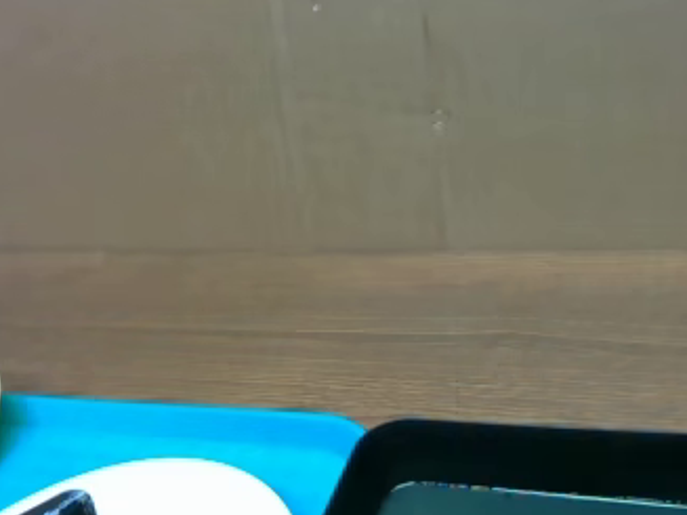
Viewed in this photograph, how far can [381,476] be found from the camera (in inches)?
13.83

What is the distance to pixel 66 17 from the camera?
27.76 inches

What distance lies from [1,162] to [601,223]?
648 millimetres

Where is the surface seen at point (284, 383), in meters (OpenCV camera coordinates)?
(-0.039, 0.089, 0.484)

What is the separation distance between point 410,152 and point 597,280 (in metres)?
0.205

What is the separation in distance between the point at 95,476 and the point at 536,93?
43.7 centimetres

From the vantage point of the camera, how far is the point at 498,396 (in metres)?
0.425

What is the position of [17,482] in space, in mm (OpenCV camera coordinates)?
(-191, 134, 423)

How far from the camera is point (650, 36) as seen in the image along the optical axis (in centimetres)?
52.2

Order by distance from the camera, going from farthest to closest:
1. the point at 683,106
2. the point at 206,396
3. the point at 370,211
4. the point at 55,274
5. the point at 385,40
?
the point at 55,274 > the point at 370,211 > the point at 385,40 > the point at 683,106 > the point at 206,396

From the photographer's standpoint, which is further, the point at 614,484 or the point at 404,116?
the point at 404,116

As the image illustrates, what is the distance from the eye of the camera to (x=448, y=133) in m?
0.610

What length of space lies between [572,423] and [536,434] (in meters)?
0.074

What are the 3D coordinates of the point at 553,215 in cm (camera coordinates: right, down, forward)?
(19.2, -3.8, 60.4)

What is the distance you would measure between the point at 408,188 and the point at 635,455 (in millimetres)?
377

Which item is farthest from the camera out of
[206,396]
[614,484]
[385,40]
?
[385,40]

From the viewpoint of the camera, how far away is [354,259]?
663mm

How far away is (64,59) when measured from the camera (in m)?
0.723

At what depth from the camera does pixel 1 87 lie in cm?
76.4

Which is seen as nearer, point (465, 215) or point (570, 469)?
point (570, 469)

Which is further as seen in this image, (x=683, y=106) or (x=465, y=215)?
(x=465, y=215)

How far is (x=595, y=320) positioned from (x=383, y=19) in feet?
1.023

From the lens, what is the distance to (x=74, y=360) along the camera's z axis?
566 mm
